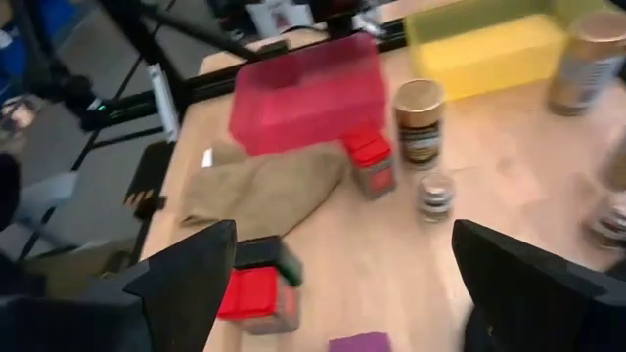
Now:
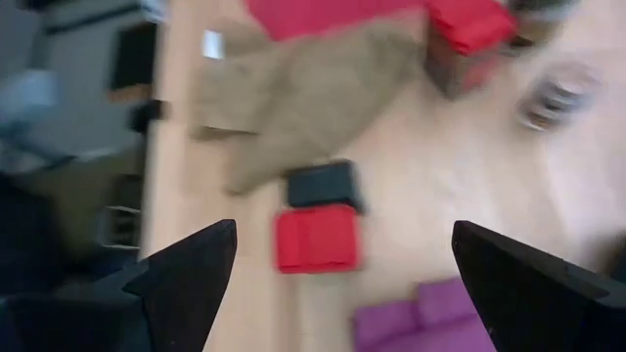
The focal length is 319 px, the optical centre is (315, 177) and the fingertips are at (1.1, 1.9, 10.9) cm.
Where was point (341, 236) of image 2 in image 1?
[266, 289]
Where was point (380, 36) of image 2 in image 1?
[318, 154]
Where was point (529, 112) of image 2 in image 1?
[420, 208]
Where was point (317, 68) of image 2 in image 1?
[274, 175]
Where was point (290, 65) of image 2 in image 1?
[257, 171]
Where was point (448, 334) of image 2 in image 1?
out of view
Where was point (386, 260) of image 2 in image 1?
[314, 324]
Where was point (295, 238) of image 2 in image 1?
[233, 291]
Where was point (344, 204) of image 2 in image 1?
[272, 267]
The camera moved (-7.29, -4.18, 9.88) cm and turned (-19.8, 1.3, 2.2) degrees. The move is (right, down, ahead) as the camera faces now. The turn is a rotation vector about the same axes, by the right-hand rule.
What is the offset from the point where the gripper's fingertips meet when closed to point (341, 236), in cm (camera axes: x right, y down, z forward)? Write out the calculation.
Same point in image 1: (266, 289)
Lens distortion: small
With the camera's turn undone = (266, 289) rotated by (19.8, -1.3, -2.2) degrees = (264, 176)
Parallax in x = 264 - 341 = -77 px
Pixels from centre = 264 - 315 = -51 px
Depth = (focal length * move right - pixels from centre * move ahead) / parallax = (319 * (-7.29) - (-51) * 9.88) / (-77) = (-2325.51 - (-503.88)) / (-77) = -1821.63 / (-77) = 23.7 cm
Right of the camera = (x - centre x) * depth / focal length = (341 - 315) * 23.7 / 319 = 1.9 cm
Down from the camera = (y - centre y) * depth / focal length = (236 - 177) * 23.7 / 319 = 4.4 cm
Offset = (right, down, depth) - fingertips = (1.9, 4.4, 23.7) - (1.1, 1.9, 10.9) = (0.8, 2.5, 12.8) cm
If I closed now, would that point be between the fingertips? no
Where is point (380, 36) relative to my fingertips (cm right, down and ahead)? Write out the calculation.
Same point in image 1: (318, 154)
Lens distortion: small
With the camera's turn undone = (318, 154) rotated by (19.8, -1.3, -2.2) degrees = (307, 36)
Parallax in x = 307 - 380 = -73 px
Pixels from centre = 307 - 315 = -8 px
Depth = (focal length * move right - pixels from centre * move ahead) / parallax = (319 * (-7.29) - (-8) * 9.88) / (-73) = (-2325.51 - (-79.04)) / (-73) = -2246.47 / (-73) = 30.8 cm
Right of the camera ~ 6.4 cm
Down from the camera ~ -13.7 cm
Offset = (right, down, depth) - fingertips = (6.4, -13.7, 30.8) - (1.1, 1.9, 10.9) = (5.3, -15.6, 19.9) cm
If I closed now, would that point be between the fingertips? no
